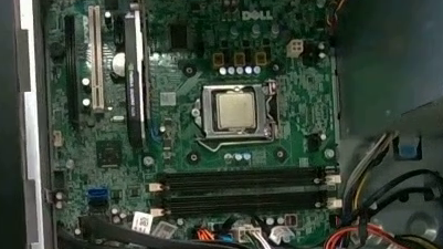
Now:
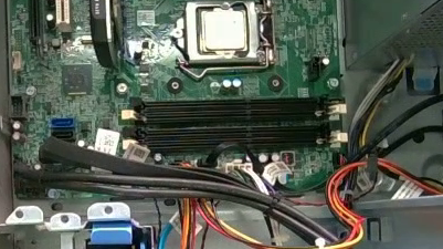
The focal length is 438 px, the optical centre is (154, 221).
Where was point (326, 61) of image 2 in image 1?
[323, 136]
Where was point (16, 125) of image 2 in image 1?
[58, 196]
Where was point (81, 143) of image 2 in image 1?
[114, 210]
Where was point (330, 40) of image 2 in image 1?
[327, 116]
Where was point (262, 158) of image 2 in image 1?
[269, 221]
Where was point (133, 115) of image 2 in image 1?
[159, 188]
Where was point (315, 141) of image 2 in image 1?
[314, 204]
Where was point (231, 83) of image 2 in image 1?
[242, 156]
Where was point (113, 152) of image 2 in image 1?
[147, 230]
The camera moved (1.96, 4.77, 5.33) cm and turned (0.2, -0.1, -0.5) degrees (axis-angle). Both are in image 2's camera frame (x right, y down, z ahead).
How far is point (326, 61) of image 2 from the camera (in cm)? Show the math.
In image 1: (323, 136)
Lens distortion: small
Corrected for the turn = (323, 136) rotated by (-0.2, 0.1, 0.5) degrees = (324, 139)
Shift in y = 139 - 61 = 78 px
Pixels from centre = 139 - 221 = -82 px
Depth = (focal length * move down - pixels from centre * move ahead) / shift = (438 * 4.77 - (-82) * 5.33) / 78 = (2089.26 - (-437.06)) / 78 = 2526.32 / 78 = 32.4 cm
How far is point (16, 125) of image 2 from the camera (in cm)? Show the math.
In image 1: (58, 196)
Lens distortion: small
Corrected for the turn = (58, 196) rotated by (-0.2, 0.1, 0.5) degrees = (59, 197)
Shift in y = 197 - 125 = 72 px
Pixels from centre = 197 - 221 = -24 px
Depth = (focal length * move down - pixels from centre * move ahead) / shift = (438 * 4.77 - (-24) * 5.33) / 72 = (2089.26 - (-127.92)) / 72 = 2217.18 / 72 = 30.8 cm
